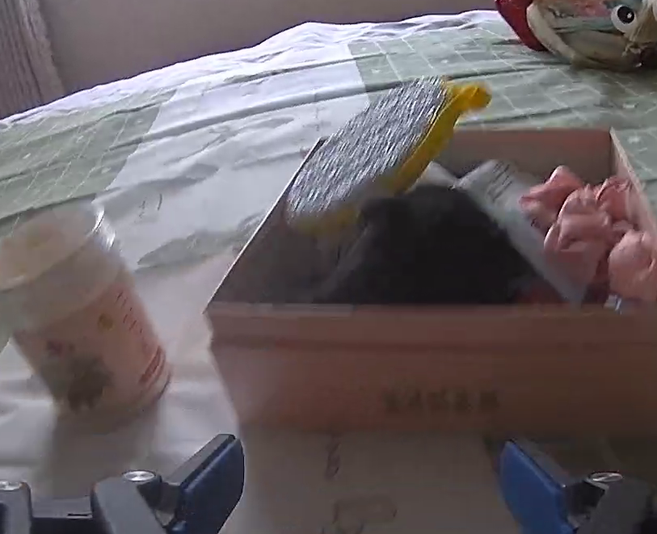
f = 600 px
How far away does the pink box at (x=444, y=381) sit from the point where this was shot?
23.2 cm, roughly.
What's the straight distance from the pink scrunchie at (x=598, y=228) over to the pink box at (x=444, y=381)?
Around 10.4 cm.
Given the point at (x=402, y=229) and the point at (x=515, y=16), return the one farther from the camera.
The point at (x=515, y=16), it's more distant.
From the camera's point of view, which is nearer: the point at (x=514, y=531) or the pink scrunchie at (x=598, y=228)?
The point at (x=514, y=531), it seems.
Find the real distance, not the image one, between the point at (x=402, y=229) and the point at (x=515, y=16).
Straight line: 72.4 cm.
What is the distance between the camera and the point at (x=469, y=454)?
That's 23.5 cm.
